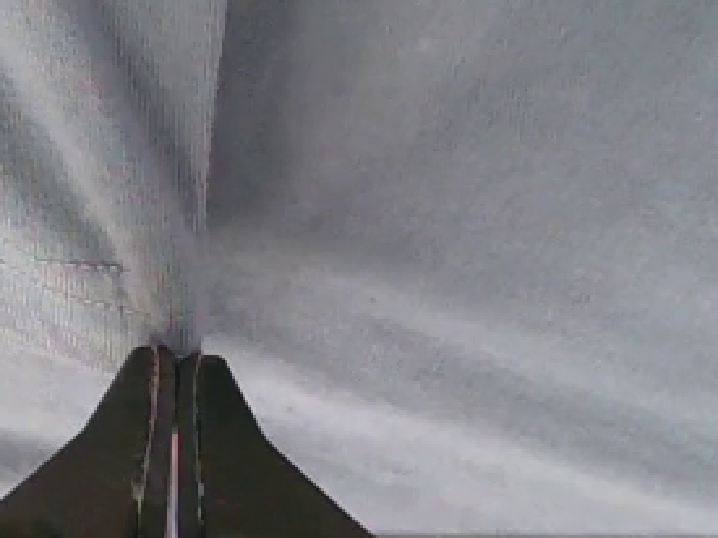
(1) For the log: distance between the spot at pixel 165,361 and the t-shirt located at 588,11?
a. 13.8 cm
b. 3.5 cm
c. 7.0 cm
d. 1.8 cm
Solution: c
(2) If I'm looking through this camera, how far away is the spot at pixel 69,231?
a. 21.6 cm
b. 11.0 cm
c. 15.4 cm
d. 30.4 cm
Solution: c
(3) Please compare the spot at pixel 570,110 and the spot at pixel 124,319 and say which is nearer to the camera.
a. the spot at pixel 570,110
b. the spot at pixel 124,319
Solution: a
